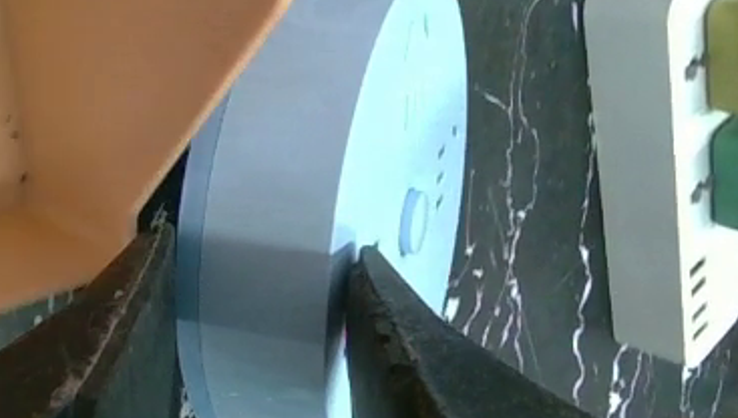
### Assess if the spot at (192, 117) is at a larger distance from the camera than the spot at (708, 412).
No

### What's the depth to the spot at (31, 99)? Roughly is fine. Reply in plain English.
The spot at (31, 99) appears at a camera distance of 16 centimetres.

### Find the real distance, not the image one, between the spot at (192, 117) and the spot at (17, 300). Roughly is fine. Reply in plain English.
The distance separating the spot at (192, 117) and the spot at (17, 300) is roughly 4 centimetres.

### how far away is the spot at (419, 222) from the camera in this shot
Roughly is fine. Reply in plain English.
By my estimate, the spot at (419, 222) is 17 centimetres from the camera.

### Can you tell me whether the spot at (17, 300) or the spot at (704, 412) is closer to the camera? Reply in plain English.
Out of the spot at (17, 300) and the spot at (704, 412), closest to the camera is the spot at (17, 300).

